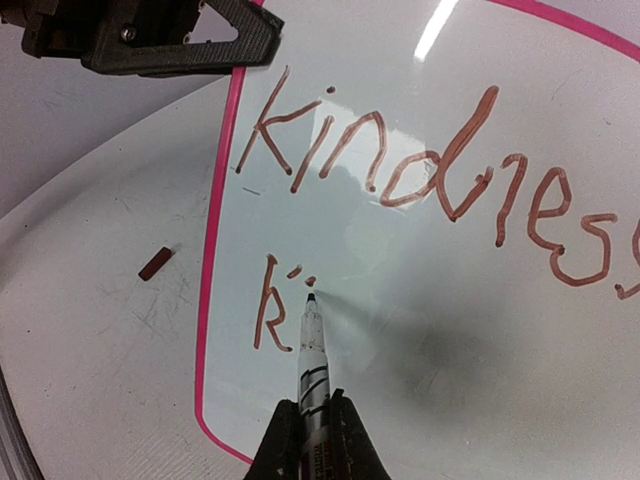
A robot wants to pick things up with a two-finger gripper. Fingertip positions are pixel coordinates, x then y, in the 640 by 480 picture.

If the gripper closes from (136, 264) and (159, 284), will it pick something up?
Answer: Yes

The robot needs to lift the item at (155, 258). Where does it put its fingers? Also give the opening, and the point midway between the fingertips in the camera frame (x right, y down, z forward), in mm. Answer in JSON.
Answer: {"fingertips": [[143, 259], [167, 275]], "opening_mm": 41, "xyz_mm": [-165, 28, 336]}

